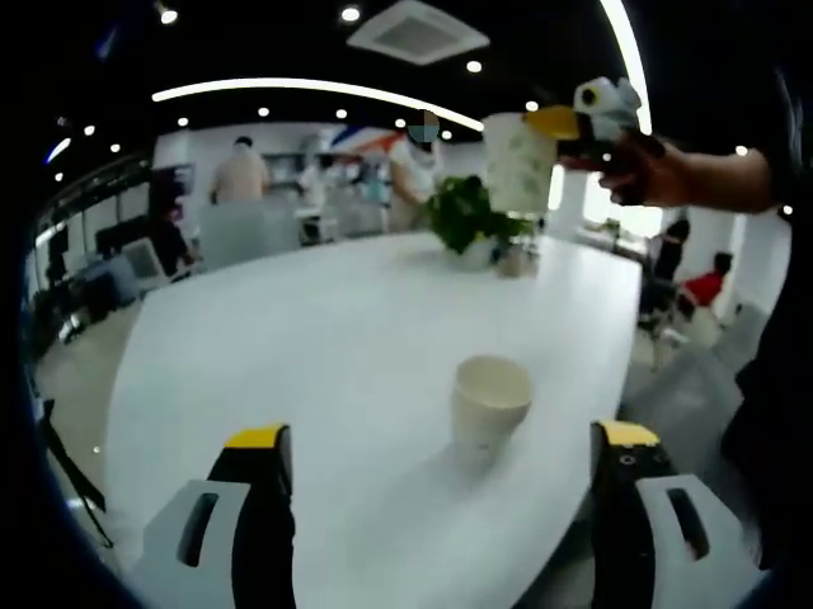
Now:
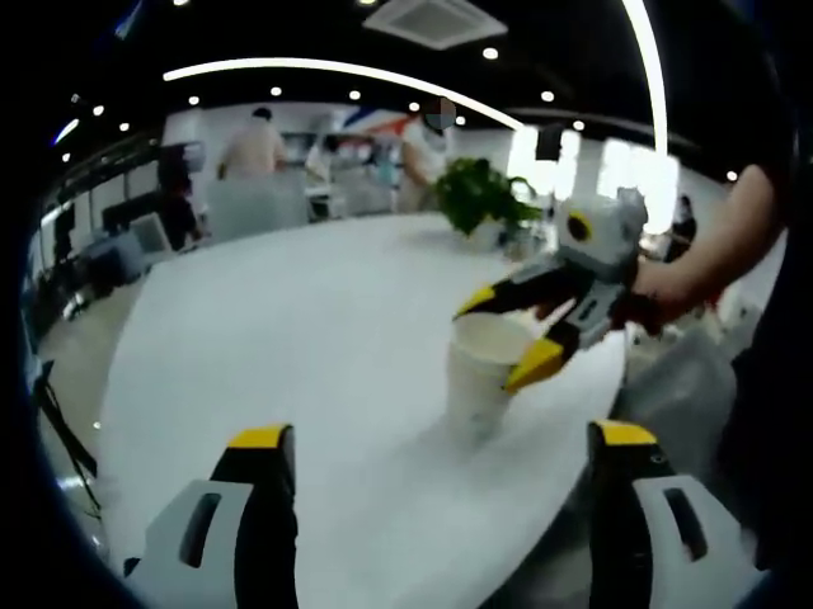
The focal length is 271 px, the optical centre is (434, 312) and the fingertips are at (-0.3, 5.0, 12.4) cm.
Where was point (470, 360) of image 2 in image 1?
[475, 402]
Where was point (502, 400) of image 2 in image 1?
[506, 430]
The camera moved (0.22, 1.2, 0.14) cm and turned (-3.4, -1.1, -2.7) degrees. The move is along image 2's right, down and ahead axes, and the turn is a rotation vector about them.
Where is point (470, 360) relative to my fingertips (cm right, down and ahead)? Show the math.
Same point in image 1: (475, 402)
Lens distortion: too large to triangulate
Depth by eye ≈ 20.4 cm
Right of the camera = (x − centre x) × depth ÷ focal length = (470 − 434) × 20.4 ÷ 271 = 2.7 cm
Down from the camera = (y − centre y) × depth ÷ focal length = (360 − 312) × 20.4 ÷ 271 = 3.6 cm
From the fingertips = (right, down, depth) − fingertips = (2.7, 3.6, 20.4) − (-0.3, 5.0, 12.4) = (3.0, -1.4, 8.0) cm
Between the fingers? no
